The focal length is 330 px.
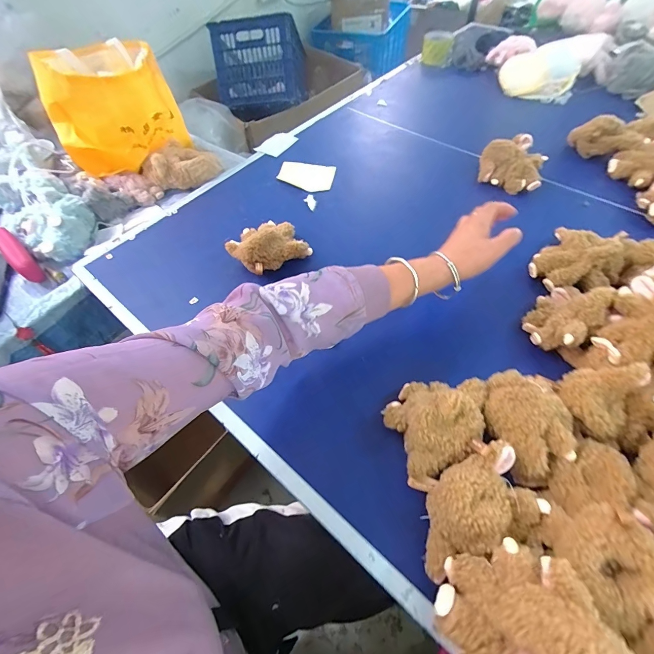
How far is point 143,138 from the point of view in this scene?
65.8 cm

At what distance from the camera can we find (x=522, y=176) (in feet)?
2.10

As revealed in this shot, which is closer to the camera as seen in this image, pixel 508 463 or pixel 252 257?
pixel 508 463

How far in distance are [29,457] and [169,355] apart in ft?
0.32

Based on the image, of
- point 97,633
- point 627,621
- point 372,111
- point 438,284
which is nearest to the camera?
point 97,633

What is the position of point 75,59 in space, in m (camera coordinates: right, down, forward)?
(-0.486, -0.518, 0.638)

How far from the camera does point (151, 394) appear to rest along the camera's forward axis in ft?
0.75

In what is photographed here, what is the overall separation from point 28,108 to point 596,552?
1.26 m

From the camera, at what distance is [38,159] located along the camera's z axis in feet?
2.12

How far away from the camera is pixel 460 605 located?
10.42 inches

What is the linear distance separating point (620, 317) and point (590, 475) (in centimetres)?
21.2

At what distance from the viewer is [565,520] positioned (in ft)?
1.01

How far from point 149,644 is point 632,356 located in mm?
521

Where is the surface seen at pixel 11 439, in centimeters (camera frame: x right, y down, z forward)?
(-15.8, 5.6, 16.5)

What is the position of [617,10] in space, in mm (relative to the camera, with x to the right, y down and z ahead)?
(803, -873, 911)

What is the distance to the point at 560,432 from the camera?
351 millimetres

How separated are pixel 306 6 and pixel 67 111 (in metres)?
1.76

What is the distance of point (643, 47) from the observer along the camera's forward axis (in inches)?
31.48

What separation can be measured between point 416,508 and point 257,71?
1604 mm

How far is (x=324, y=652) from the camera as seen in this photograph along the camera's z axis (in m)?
0.70

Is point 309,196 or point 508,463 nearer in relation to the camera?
point 508,463

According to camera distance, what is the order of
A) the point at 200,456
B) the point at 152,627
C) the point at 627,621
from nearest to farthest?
the point at 152,627 → the point at 627,621 → the point at 200,456

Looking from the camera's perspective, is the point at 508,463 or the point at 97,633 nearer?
the point at 97,633
